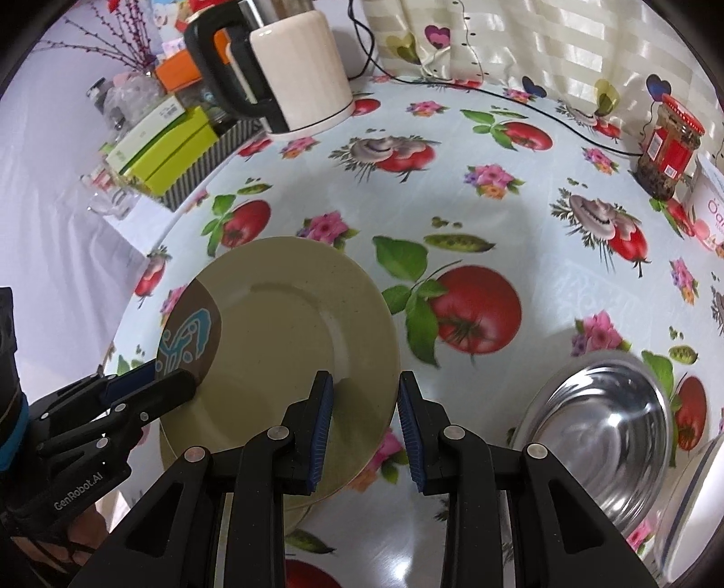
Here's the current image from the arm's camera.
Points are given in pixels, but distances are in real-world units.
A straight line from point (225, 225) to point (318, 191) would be twelve centimetres long.
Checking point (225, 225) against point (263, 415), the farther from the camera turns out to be point (225, 225).
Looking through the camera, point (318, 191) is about twenty-seven centimetres away.
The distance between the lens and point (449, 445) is seven centimetres.
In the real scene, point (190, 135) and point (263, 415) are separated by forty-five centimetres, point to point.
